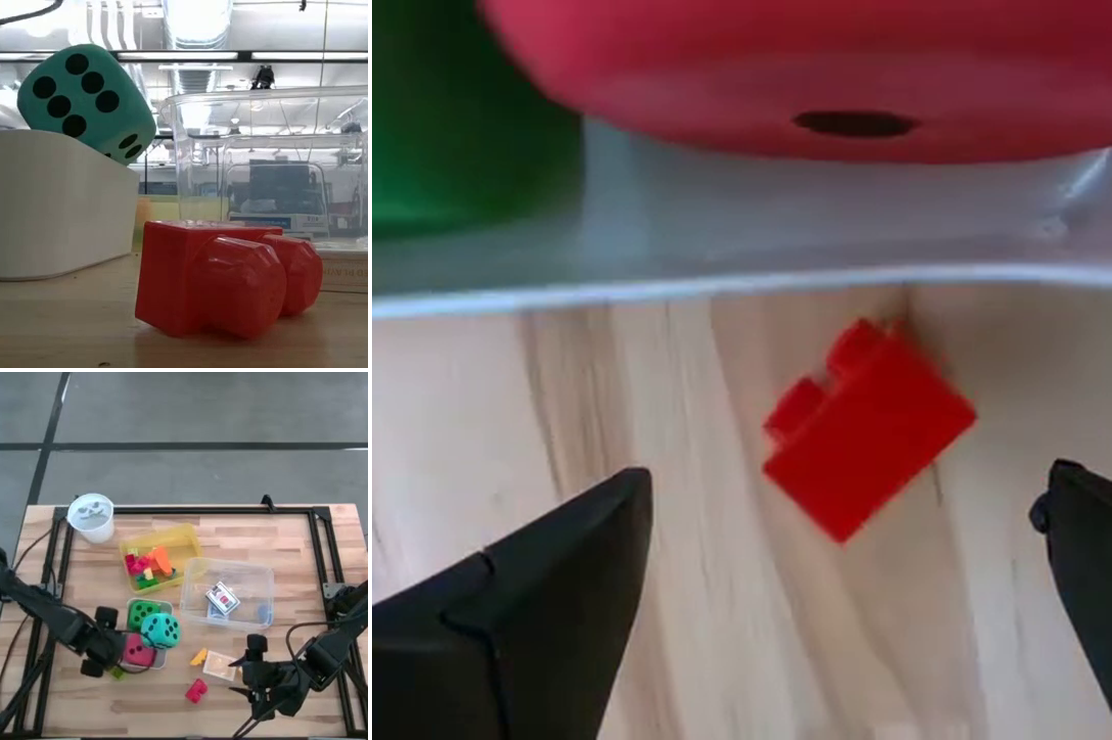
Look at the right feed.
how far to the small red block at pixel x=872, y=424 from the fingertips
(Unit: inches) around 0.5 in
